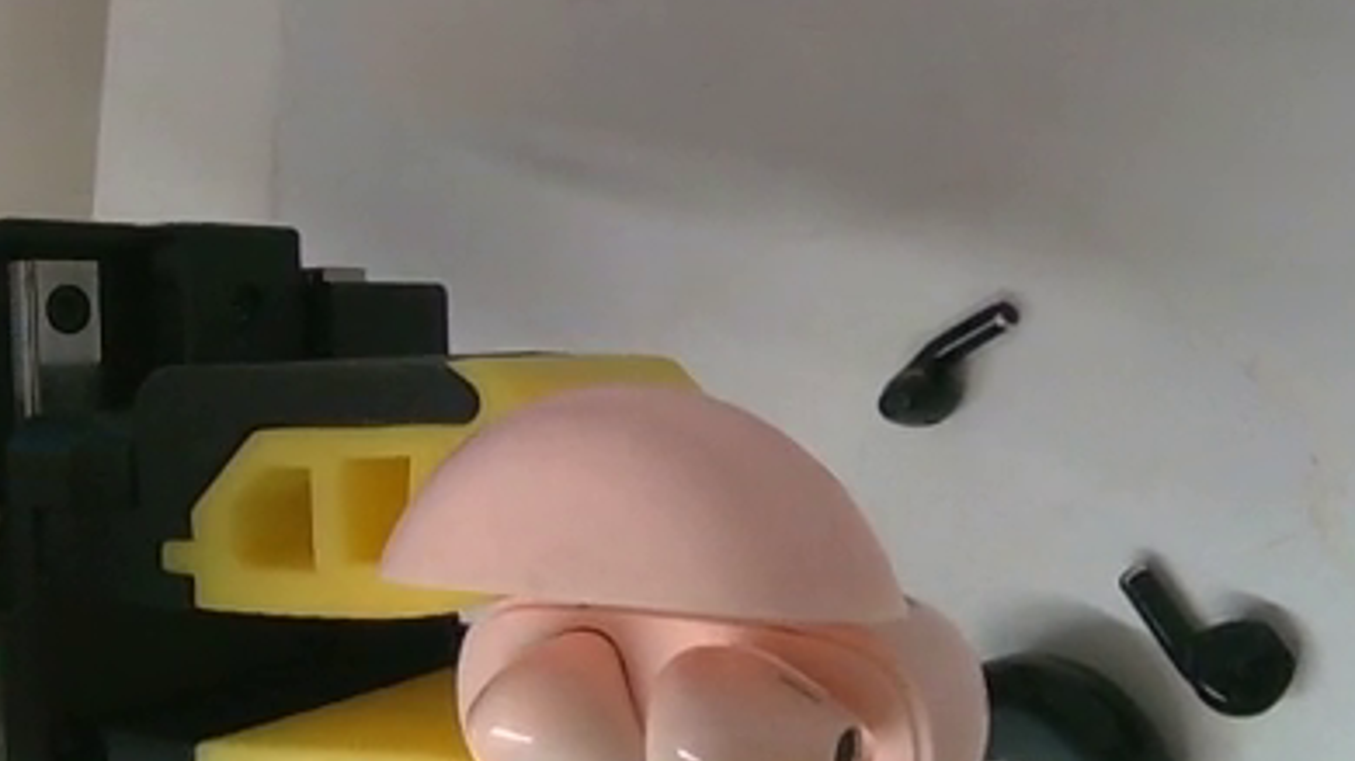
### Please give distance of the black earbud seen at (922, 394) from the pink lid seen at (654, 498).
0.178 metres

### Estimate depth: the black earbud seen at (922, 394).
0.272 metres

### the pink lid seen at (654, 498), width
0.018 metres

### What depth does the camera see the pink lid seen at (654, 498) at?
0.104 metres

### Measure longest side of the pink lid seen at (654, 498).
0.035 metres

